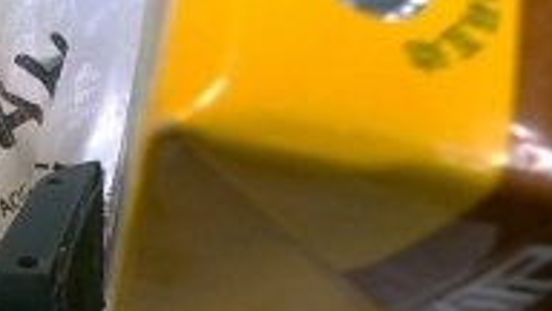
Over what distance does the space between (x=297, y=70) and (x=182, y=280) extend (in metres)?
0.021

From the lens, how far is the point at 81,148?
0.137m

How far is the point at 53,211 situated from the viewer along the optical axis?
0.279ft

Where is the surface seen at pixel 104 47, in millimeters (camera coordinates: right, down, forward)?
(-40, -25, 145)

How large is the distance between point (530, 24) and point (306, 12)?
0.015 metres

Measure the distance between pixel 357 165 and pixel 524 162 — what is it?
10 millimetres

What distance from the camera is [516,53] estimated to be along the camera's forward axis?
0.043 m

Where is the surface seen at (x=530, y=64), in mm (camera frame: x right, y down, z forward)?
(16, -6, 43)

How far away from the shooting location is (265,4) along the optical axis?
4.1cm

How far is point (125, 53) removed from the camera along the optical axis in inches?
5.79

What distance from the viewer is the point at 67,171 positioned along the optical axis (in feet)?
0.345

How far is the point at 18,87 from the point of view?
0.112 m

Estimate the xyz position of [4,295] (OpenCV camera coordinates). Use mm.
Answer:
(-32, 16, 69)

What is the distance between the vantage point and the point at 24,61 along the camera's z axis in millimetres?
114

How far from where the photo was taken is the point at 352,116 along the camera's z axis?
3.9 centimetres
